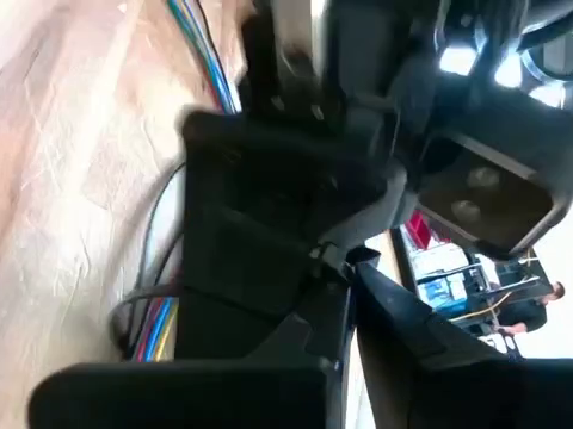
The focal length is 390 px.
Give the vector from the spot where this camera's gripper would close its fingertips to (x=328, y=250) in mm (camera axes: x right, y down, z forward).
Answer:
(-9, -9, -5)

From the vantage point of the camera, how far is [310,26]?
0.282 ft

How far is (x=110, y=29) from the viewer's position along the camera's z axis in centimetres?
20.5

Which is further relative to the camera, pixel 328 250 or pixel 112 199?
pixel 112 199

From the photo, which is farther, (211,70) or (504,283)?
(504,283)

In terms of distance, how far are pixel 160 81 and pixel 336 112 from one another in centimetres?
15.8

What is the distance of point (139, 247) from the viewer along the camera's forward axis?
17.0cm

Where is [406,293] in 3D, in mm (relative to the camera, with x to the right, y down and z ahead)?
(26, 17, 82)

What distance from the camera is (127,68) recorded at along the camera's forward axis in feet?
0.673

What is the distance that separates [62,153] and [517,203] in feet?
0.542

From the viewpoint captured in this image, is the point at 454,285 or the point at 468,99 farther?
the point at 454,285

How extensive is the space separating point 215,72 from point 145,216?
157mm

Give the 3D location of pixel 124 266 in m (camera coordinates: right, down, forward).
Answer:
(-0.064, 0.021, 0.160)

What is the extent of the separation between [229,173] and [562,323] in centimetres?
414.8

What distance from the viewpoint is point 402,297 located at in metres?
0.079

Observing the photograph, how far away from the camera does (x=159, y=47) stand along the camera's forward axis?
0.238 m

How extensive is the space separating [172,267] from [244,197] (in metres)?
0.088

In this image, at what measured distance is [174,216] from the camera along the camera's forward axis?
0.196m

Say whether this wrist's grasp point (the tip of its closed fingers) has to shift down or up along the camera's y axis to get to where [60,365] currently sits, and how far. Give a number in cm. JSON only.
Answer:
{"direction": "down", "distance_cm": 2.8}

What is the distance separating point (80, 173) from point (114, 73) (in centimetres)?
6.5

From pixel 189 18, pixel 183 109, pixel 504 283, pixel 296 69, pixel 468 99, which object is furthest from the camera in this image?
pixel 504 283

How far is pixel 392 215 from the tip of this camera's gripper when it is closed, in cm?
2.2

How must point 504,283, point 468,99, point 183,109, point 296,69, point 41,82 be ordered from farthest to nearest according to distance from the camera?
point 504,283 → point 183,109 → point 41,82 → point 468,99 → point 296,69

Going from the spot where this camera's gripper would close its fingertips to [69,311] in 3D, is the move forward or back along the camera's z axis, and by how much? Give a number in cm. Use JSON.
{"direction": "forward", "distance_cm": 2.6}

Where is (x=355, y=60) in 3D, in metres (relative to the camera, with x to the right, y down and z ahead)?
(0.018, -0.041, 0.100)

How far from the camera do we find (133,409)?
35 millimetres

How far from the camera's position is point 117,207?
6.59 inches
